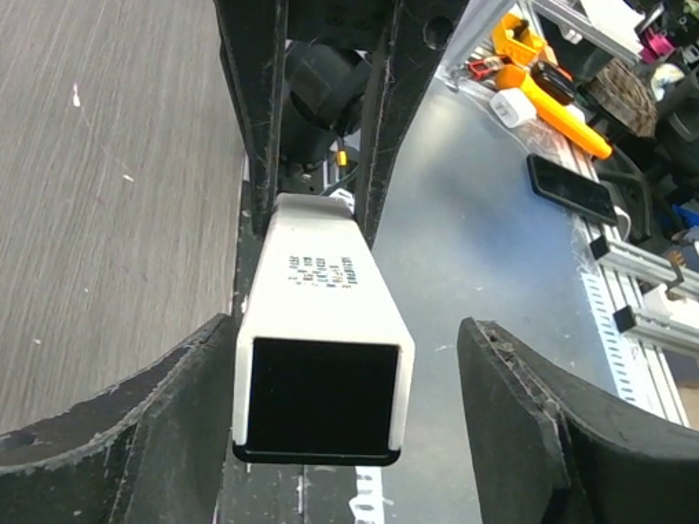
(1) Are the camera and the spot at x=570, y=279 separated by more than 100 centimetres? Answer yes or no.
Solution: No.
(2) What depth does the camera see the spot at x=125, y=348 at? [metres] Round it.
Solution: 0.42 metres.
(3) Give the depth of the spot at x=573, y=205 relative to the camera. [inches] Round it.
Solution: 33 inches.
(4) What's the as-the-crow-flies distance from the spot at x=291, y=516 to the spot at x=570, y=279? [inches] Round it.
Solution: 19 inches.
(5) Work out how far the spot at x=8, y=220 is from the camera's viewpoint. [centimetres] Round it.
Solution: 42 centimetres.
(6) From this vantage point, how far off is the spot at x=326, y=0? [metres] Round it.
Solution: 0.20 metres.
